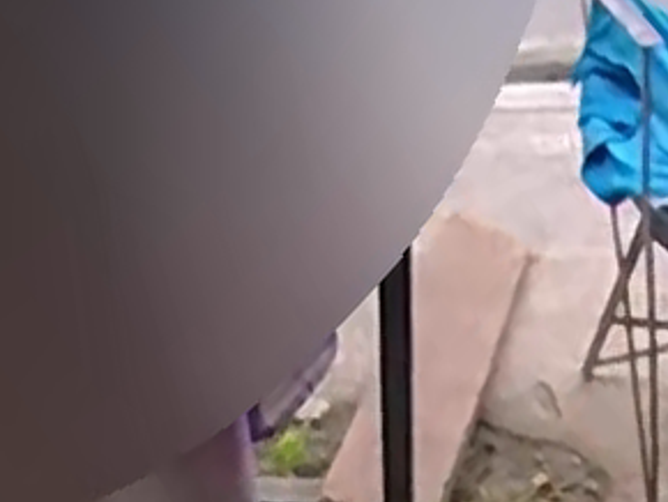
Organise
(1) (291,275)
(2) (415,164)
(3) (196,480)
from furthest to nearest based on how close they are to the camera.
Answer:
(3) (196,480) > (2) (415,164) > (1) (291,275)

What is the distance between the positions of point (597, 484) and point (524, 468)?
0.108m

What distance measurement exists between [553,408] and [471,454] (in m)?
0.217

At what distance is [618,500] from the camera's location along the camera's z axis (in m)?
1.594

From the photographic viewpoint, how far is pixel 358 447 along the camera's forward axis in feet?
5.105

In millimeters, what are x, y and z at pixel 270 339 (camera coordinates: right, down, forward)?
(-40, 57, 912)

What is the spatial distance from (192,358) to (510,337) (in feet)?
3.584

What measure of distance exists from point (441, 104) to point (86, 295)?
35.6cm

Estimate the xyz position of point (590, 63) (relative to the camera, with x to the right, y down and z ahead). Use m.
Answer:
(0.275, -0.201, 1.509)

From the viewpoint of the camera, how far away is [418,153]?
0.982 m

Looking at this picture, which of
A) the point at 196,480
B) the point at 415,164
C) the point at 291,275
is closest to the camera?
the point at 291,275

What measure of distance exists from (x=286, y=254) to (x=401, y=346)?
11.61 inches

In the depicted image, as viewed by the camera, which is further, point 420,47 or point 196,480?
point 196,480

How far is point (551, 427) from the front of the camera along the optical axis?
1.875 meters

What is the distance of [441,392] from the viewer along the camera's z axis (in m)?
1.637

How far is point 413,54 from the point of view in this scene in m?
0.955

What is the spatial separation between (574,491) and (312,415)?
0.365 metres

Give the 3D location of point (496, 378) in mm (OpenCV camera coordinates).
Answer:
(217, 171, 1881)

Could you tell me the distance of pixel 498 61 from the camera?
1.048 meters

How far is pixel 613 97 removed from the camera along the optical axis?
1.498 metres

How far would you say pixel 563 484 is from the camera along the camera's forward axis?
1.642 meters

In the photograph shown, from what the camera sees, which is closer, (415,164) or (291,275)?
(291,275)
